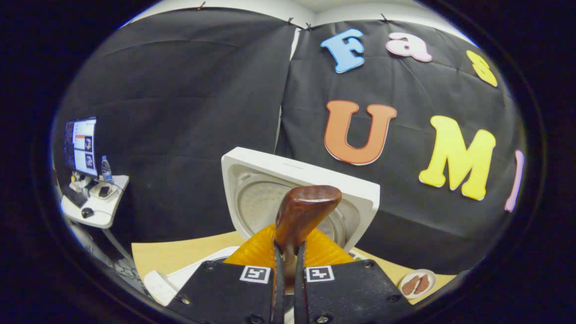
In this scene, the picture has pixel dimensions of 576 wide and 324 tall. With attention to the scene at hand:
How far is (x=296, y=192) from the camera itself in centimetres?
8.1

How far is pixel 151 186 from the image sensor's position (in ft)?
1.997

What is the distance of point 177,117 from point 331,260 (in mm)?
863

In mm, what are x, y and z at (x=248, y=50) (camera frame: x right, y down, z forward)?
(-233, -755, 707)

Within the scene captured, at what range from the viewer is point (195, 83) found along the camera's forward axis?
0.623 meters

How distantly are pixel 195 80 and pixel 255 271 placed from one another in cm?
90.5

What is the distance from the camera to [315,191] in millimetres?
82

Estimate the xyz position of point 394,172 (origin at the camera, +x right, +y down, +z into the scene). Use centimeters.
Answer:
(40.7, 4.6, 51.0)

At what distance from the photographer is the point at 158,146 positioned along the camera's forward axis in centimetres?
60.5

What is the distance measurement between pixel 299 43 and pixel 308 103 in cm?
47.9

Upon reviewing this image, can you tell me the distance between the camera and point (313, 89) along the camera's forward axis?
67.4cm

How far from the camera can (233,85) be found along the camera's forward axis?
0.736 metres

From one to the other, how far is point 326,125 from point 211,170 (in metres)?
0.642

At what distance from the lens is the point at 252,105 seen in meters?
0.755

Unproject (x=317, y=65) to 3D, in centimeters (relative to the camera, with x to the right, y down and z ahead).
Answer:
(14.8, -54.2, 64.9)

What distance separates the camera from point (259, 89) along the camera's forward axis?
736mm

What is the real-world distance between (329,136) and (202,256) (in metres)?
0.709

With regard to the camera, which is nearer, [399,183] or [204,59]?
[399,183]

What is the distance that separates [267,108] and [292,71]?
0.271 meters

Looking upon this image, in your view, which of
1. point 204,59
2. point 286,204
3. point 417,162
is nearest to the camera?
point 286,204

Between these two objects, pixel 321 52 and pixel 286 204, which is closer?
pixel 286 204

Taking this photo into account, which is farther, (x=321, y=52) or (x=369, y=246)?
(x=321, y=52)

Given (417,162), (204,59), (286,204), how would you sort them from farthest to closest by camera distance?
(204,59), (417,162), (286,204)
